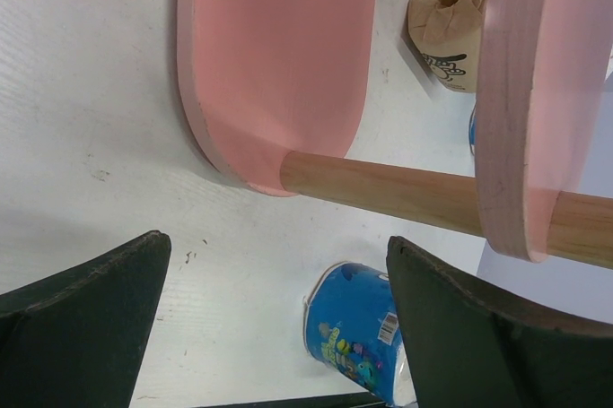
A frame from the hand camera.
<question>Toward the brown paper towel roll at column 446, row 4 in the image: is the wooden post at column 609, row 233 moved up or down?</question>
<answer>up</answer>
<question>Which sideways move, left or right, lines the gripper up with the wooden post at column 609, row 233?</question>
<answer>right</answer>
<question>which direction does the brown paper towel roll at column 446, row 4 have to move sideways to be centered in the pic?</question>
<answer>left</answer>
